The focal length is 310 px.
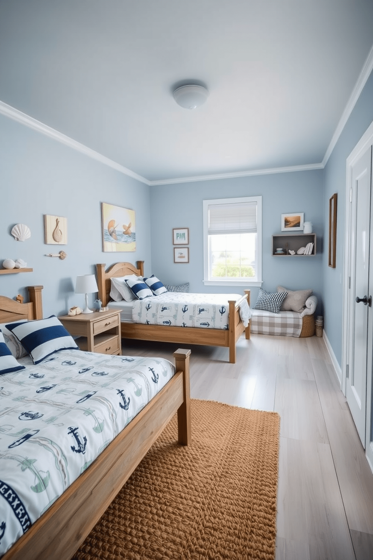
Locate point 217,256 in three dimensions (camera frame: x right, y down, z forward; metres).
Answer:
(0.57, -0.42, 5.61)

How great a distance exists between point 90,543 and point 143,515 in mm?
267

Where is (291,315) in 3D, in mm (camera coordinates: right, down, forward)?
(1612, 551, 4695)

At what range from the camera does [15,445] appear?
1.13 m

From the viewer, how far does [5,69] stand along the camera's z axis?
2246mm

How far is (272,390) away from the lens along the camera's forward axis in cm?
291

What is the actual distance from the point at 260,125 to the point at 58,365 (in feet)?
10.1

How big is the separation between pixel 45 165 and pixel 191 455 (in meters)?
3.13

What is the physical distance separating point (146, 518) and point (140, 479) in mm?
281

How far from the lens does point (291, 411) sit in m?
2.52

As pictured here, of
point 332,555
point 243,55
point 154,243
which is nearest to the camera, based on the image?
point 332,555

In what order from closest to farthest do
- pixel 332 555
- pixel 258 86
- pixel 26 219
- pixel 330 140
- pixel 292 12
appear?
pixel 332 555 < pixel 292 12 < pixel 258 86 < pixel 26 219 < pixel 330 140

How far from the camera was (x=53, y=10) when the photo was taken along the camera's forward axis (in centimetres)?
172

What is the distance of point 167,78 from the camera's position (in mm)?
2396

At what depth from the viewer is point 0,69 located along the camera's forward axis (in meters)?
2.24

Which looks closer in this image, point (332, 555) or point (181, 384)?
point (332, 555)

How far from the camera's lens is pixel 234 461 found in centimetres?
195

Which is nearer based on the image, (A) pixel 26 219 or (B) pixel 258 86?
(B) pixel 258 86

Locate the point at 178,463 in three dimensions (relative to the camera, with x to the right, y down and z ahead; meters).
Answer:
(-0.05, 1.16, 1.93)

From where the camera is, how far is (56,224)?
344cm

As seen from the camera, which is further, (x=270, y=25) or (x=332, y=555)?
(x=270, y=25)

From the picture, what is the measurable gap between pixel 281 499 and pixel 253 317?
132 inches

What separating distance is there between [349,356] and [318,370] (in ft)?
2.79
